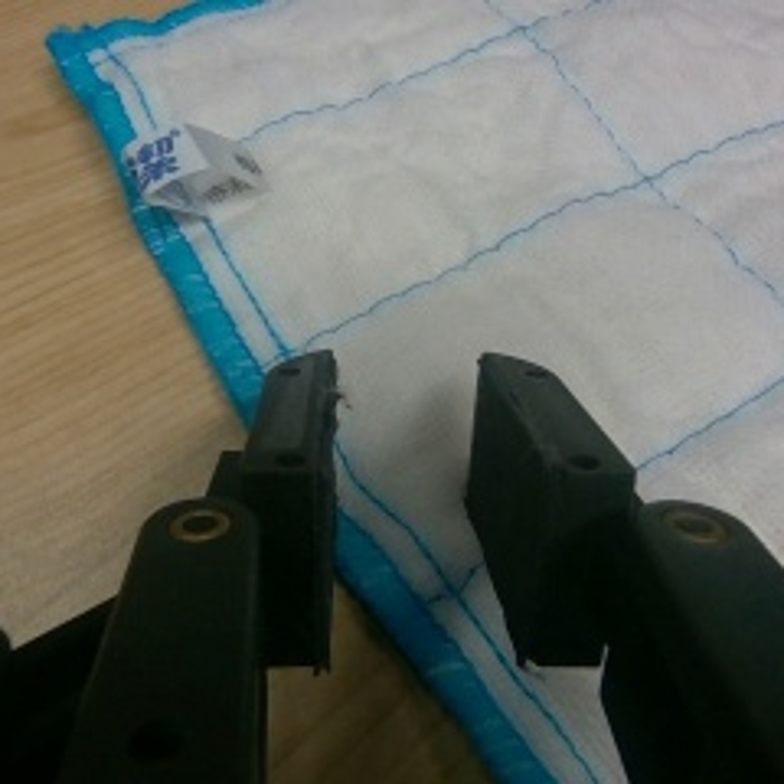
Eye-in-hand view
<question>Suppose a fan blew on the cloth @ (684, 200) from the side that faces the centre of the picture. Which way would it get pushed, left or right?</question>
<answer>right</answer>
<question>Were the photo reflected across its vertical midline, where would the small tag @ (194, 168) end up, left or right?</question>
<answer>right</answer>
